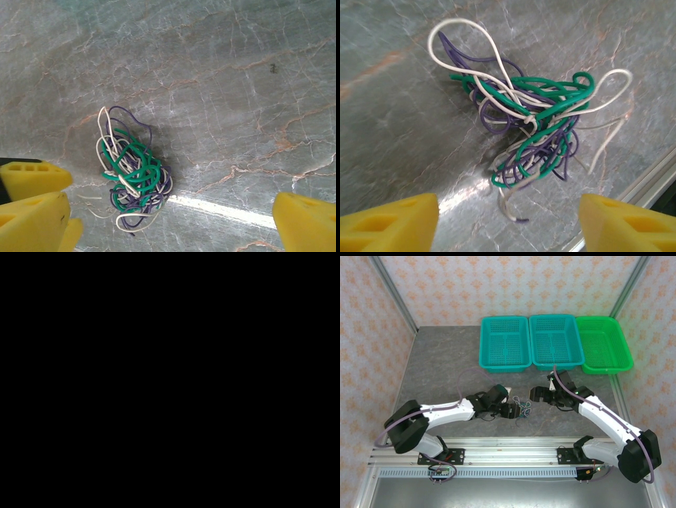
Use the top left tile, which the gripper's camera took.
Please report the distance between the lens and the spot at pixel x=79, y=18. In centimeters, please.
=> 25.9 cm from the camera.
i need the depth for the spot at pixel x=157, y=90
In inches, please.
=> Estimated at 8.4 in.
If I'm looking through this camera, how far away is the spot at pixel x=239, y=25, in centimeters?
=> The spot at pixel x=239, y=25 sits about 17.6 cm away.
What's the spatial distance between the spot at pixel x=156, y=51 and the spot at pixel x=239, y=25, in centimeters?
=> Straight line: 8.3 cm.
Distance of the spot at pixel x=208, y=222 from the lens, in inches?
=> That's 7.7 in.
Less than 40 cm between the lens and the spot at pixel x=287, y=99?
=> Yes.
